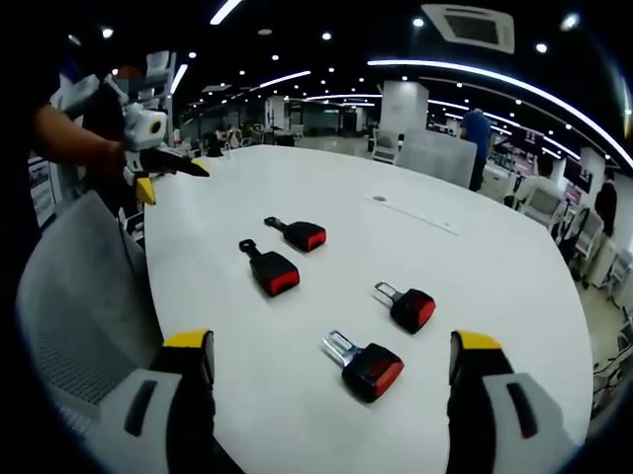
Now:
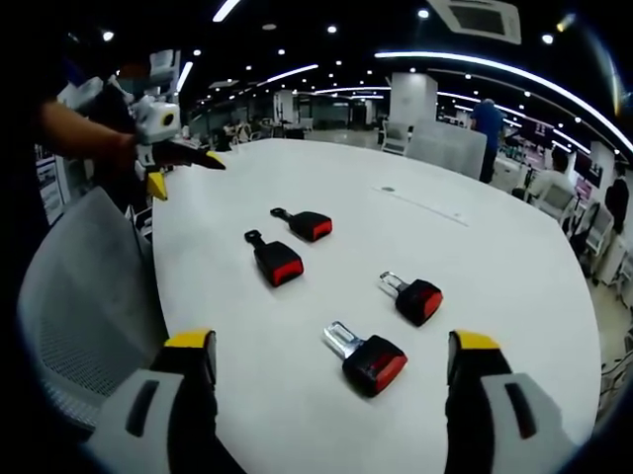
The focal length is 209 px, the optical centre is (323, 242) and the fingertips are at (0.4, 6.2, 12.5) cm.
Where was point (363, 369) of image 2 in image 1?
[362, 375]
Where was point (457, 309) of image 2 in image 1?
[450, 316]
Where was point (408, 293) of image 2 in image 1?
[403, 302]
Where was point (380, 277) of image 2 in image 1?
[374, 287]
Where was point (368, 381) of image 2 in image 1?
[368, 387]
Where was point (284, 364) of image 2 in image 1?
[283, 372]
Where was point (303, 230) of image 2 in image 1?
[297, 240]
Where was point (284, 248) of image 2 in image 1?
[279, 258]
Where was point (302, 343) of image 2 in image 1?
[300, 351]
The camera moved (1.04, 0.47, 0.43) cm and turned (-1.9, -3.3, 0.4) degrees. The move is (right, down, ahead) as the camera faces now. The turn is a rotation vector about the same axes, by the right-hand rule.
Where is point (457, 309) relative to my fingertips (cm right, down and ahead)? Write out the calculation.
Match in image 1: (450, 316)
Lens distortion: too large to triangulate
Estimated depth ≈ 22.2 cm
Right of the camera ≈ 17.5 cm
Down from the camera ≈ 8.8 cm
From the fingertips = (right, down, depth) - fingertips = (17.5, 8.8, 22.2) - (0.4, 6.2, 12.5) = (17.1, 2.6, 9.7) cm
Between the fingers? no
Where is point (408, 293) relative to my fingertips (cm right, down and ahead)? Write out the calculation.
Match in image 1: (403, 302)
Lens distortion: small
With the camera's turn undone = (403, 302) rotated by (1.9, 3.3, -0.4) degrees = (417, 295)
Shift in x = 417 - 408 = 9 px, too small to triangulate
Estimated depth ≈ 22.1 cm
Right of the camera ≈ 9.8 cm
Down from the camera ≈ 5.9 cm
From the fingertips = (right, down, depth) - fingertips = (9.8, 5.9, 22.1) - (0.4, 6.2, 12.5) = (9.4, -0.3, 9.6) cm
Between the fingers? no
